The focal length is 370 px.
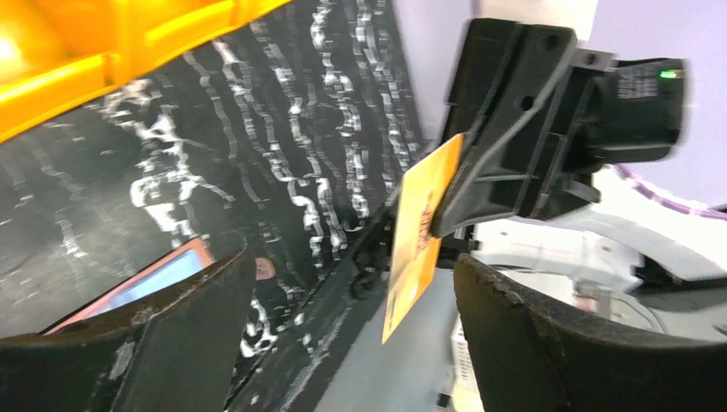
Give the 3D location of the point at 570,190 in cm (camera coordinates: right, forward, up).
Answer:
(13.2, 22.7, 1.2)

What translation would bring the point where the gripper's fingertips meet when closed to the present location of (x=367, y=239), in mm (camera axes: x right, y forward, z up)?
(18, 399, -27)

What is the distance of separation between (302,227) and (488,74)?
0.29 meters

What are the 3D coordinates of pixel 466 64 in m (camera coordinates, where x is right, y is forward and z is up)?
(0.060, 0.200, 0.078)

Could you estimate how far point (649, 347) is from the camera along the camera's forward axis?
0.159ft

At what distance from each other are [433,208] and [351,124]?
0.38 meters

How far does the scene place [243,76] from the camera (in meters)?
0.36

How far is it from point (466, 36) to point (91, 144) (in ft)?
0.83

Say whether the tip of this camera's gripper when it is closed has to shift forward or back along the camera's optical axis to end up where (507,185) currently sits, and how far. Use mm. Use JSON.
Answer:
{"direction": "forward", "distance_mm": 54}

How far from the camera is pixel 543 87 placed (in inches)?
7.09

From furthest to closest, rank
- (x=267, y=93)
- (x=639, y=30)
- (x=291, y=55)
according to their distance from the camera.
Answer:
(x=639, y=30) > (x=291, y=55) > (x=267, y=93)

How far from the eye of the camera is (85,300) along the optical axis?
0.816 ft

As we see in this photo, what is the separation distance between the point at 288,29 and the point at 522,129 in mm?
314

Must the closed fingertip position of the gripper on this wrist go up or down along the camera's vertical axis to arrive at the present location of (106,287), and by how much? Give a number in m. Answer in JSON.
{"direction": "down", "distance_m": 0.037}

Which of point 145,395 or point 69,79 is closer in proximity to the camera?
point 145,395

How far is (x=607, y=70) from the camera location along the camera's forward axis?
0.19 meters

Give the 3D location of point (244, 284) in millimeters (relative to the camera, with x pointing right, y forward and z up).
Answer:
(-41, 136, -27)

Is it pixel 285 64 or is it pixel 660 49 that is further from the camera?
pixel 660 49

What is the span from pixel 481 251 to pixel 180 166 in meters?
0.38

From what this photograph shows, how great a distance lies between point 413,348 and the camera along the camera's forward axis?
71.3 cm

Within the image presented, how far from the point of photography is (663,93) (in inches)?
7.81

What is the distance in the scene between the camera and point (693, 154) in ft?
1.87

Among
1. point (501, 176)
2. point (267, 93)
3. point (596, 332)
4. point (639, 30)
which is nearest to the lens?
point (596, 332)

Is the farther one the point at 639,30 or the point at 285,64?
the point at 639,30

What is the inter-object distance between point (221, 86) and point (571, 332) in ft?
1.13

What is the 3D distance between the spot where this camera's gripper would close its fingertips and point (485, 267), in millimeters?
54

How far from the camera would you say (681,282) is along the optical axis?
1.296ft
